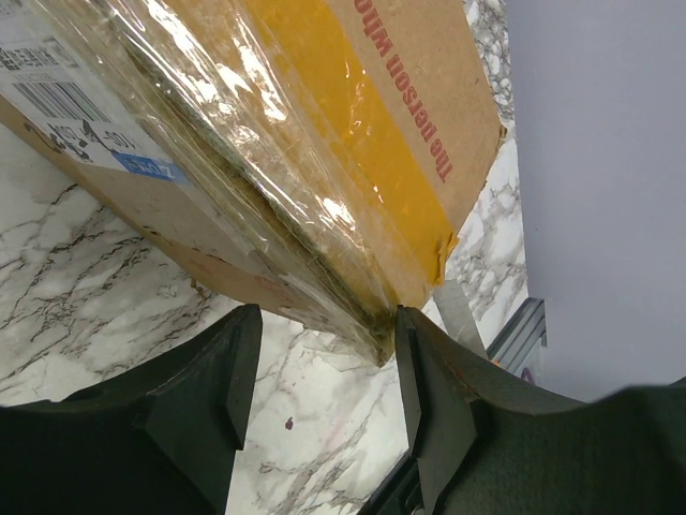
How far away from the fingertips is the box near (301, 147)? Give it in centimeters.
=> Around 6.2 cm to the box near (301, 147).
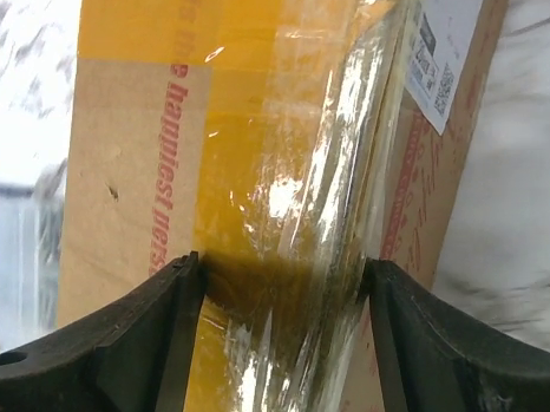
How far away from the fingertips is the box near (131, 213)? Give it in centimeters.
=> Around 6.3 cm to the box near (131, 213).
